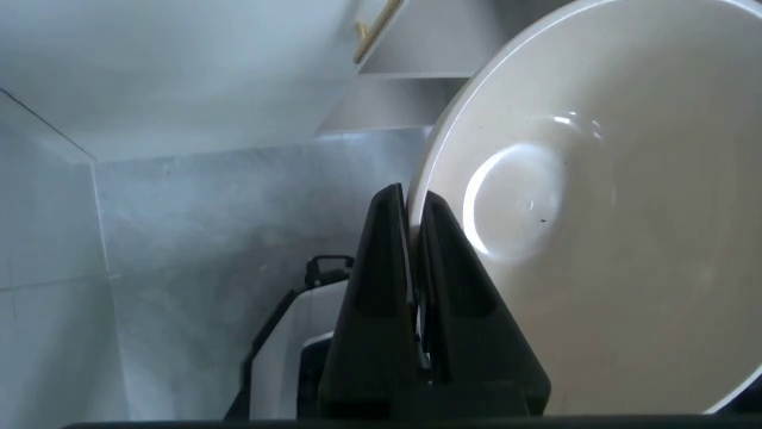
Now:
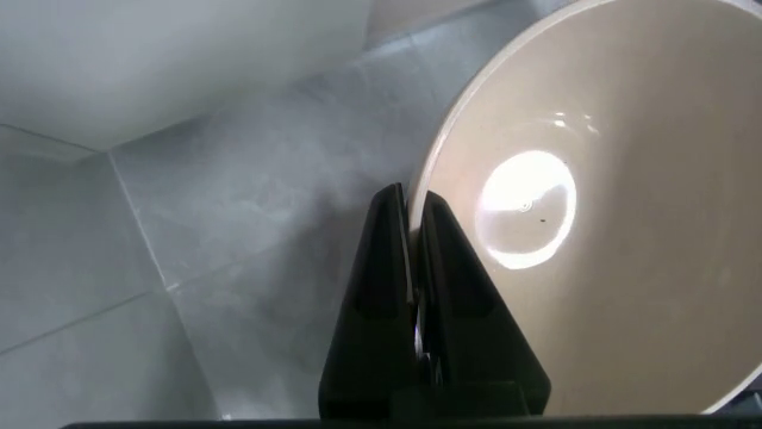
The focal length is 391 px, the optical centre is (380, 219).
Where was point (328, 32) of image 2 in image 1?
[293, 130]
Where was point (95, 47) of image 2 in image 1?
[163, 118]
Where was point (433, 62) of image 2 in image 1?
[355, 154]
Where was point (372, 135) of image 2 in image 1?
[301, 194]
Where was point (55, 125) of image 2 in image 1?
[93, 145]
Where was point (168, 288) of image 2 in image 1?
[110, 278]
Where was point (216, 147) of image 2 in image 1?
[180, 176]
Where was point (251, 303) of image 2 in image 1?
[178, 302]
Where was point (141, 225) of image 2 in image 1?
[100, 223]
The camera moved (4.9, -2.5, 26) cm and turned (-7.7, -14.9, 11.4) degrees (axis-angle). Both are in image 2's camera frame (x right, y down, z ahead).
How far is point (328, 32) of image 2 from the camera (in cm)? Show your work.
Same point in image 1: (293, 130)
Lens distortion: small
With the camera's turn undone = (293, 130) rotated by (7.7, 14.9, -11.4) degrees = (373, 86)
Disparity in y = 86 - 32 = 54 px
Pixels from centre = 86 - 219 = -133 px
Depth = (focal length × move down - pixels from centre × move ahead) / disparity = (391 × (-2.5) - (-133) × 26) / 54 = (-977.5 - (-3458)) / 54 = 2480.5 / 54 = 45.9 cm
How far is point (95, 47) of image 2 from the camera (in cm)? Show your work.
Same point in image 1: (163, 118)
Lens distortion: small
With the camera's turn undone = (163, 118) rotated by (7.7, 14.9, -11.4) degrees = (257, 107)
Disparity in x = 257 - 95 = 162 px
Pixels from centre = 257 - 380 = -123 px
Depth = (focal length × move right - pixels from centre × move ahead) / disparity = (391 × 4.9 - (-123) × 26) / 162 = (1915.9 - (-3198)) / 162 = 5113.9 / 162 = 31.6 cm
